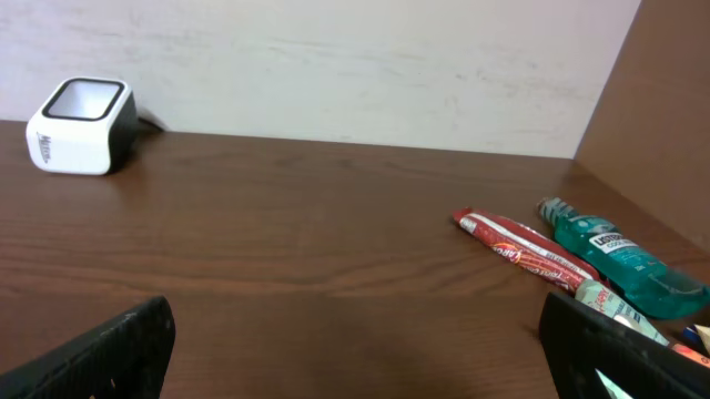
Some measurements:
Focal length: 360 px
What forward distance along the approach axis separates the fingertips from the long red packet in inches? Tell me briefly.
Around 11.2 in to go.
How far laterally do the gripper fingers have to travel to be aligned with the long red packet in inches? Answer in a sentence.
My estimate is 7.0 in right.
